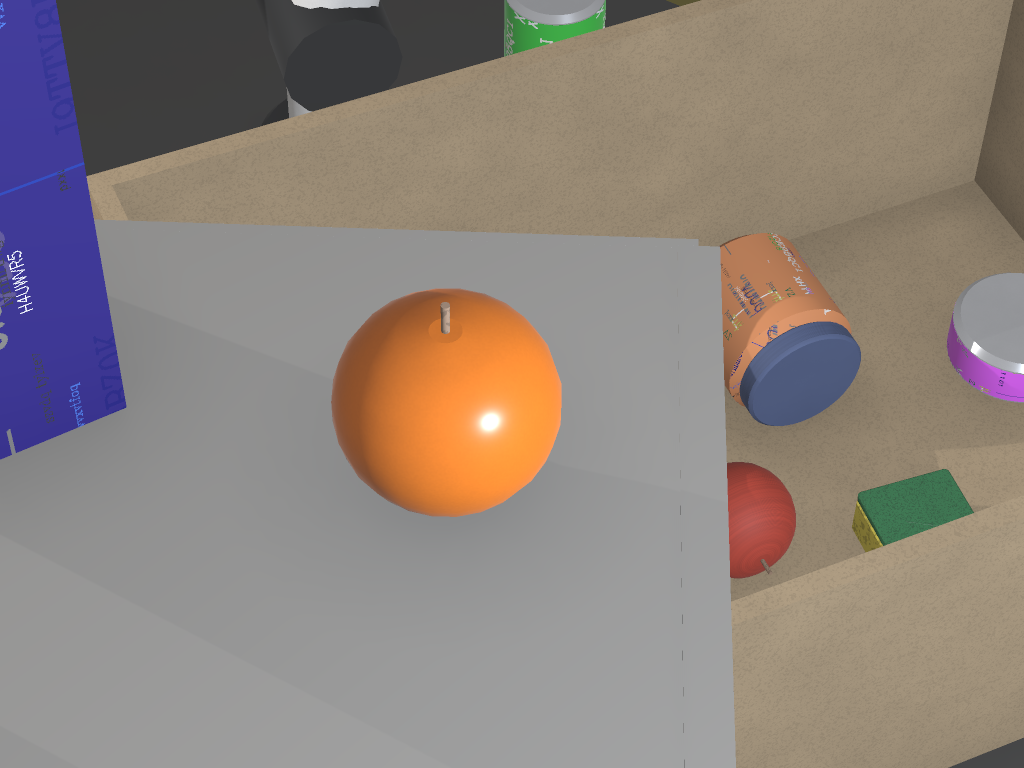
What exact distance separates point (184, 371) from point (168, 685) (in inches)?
4.47

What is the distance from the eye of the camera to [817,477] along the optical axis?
1419 mm

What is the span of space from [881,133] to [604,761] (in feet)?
3.10

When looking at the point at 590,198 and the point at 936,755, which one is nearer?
the point at 936,755

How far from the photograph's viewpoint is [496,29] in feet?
5.54

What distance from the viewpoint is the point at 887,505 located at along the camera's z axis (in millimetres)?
1363

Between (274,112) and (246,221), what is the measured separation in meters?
0.27

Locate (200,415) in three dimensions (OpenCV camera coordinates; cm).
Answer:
(-9.3, 0.9, 70.6)

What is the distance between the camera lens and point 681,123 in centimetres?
142.4

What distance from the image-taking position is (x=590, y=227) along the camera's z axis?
1458 millimetres

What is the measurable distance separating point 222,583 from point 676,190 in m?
0.84

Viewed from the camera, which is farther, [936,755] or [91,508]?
[936,755]

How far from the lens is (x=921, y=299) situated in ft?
4.97

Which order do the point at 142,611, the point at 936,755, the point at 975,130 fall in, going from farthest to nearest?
the point at 975,130 > the point at 936,755 > the point at 142,611

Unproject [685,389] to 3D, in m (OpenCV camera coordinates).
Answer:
(0.052, 0.002, 0.714)

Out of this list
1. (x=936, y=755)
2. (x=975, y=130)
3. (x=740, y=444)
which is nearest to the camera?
(x=936, y=755)

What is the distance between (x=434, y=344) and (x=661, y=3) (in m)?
1.10

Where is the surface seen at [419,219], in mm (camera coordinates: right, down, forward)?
(-54, -96, 1388)

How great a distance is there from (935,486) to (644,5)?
0.50 meters

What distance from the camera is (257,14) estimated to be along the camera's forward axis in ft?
5.57

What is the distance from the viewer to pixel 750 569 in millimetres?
1340

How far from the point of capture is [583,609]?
2.167 ft

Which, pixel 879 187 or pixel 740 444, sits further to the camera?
pixel 879 187
